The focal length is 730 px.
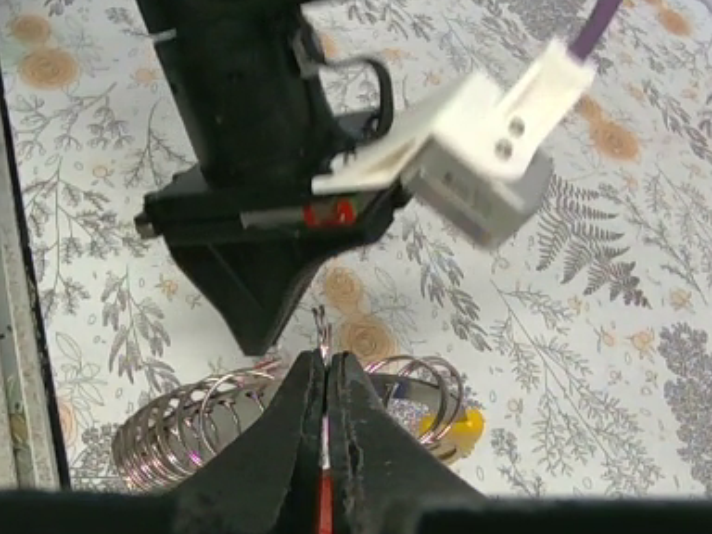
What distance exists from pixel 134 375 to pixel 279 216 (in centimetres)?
18.1

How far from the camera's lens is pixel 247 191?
10.44 inches

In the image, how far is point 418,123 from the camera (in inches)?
9.50

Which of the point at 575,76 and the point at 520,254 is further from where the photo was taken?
the point at 520,254

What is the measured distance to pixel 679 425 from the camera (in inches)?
18.96

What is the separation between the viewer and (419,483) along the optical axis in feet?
0.265

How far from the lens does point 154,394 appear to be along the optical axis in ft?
1.294

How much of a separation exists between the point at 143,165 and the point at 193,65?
236 mm

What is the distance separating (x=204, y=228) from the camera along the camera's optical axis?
29.3 centimetres

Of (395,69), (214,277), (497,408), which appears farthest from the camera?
(395,69)

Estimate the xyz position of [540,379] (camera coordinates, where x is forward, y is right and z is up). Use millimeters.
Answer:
(471, 118, -72)

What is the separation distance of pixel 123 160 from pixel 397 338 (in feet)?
0.699

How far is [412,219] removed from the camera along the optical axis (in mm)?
512

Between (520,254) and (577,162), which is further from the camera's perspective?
(577,162)

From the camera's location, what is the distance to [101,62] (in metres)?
0.511

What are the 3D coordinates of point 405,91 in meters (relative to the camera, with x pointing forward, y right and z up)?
(0.581, 0.038, 0.139)

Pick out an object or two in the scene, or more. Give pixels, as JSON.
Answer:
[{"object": "yellow tag", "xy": [462, 425]}]

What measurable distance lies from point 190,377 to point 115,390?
0.041 m
